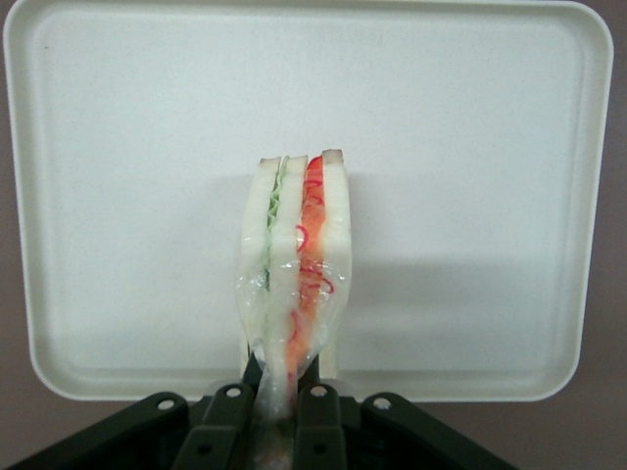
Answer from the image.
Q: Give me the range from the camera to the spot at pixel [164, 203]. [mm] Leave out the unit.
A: 254
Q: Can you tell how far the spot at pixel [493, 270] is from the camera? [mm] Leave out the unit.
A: 265
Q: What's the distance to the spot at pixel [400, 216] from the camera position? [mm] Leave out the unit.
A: 259
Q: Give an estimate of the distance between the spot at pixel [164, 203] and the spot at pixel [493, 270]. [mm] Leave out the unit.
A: 231
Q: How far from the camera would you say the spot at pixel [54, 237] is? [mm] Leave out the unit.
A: 255
